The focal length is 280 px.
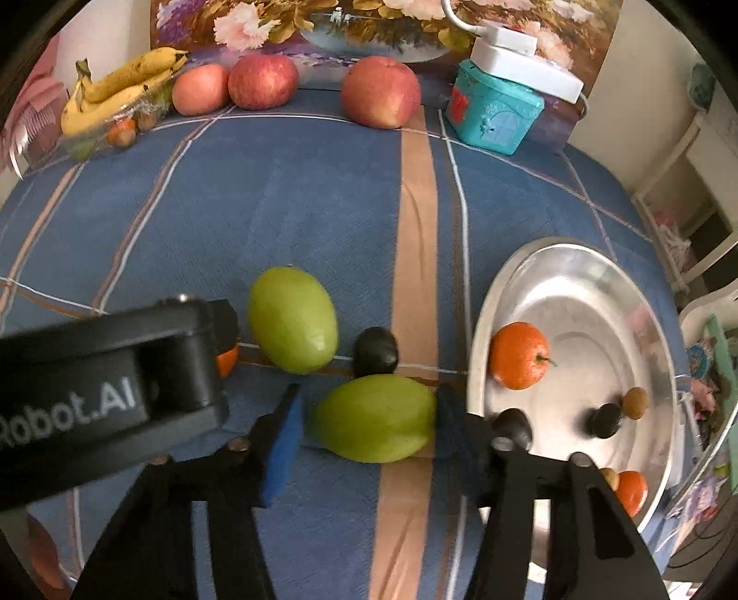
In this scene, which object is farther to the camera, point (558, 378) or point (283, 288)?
point (558, 378)

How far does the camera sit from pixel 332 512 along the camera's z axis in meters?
0.112

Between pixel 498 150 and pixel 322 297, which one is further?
pixel 498 150

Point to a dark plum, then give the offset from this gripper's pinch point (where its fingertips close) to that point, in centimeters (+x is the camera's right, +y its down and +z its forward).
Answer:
[376, 351], offset (0.3, -2.1, -0.3)

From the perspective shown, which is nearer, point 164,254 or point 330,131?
point 164,254

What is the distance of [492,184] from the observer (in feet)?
0.688

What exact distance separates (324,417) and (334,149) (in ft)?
0.655

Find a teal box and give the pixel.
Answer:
(493, 110)

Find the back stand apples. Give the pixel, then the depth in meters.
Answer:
[382,93], 0.187 meters

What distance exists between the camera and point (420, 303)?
16.0 cm

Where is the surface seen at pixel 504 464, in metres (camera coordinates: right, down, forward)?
(0.038, 0.041, 0.064)

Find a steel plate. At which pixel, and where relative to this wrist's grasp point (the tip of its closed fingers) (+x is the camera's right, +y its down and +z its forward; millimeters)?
[576,267], offset (157, -74, 40)

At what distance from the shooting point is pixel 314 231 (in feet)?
0.549

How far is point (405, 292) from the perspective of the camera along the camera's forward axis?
0.161 meters

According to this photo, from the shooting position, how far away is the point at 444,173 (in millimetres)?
202

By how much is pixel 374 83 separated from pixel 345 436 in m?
0.260

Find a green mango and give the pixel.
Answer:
(373, 417)

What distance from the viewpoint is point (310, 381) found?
13.6 cm

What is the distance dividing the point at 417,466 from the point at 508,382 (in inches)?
2.51

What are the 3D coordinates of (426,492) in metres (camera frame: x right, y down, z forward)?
(0.030, 0.089, 0.121)

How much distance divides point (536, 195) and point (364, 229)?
184 millimetres

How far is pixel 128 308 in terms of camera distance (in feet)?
0.433
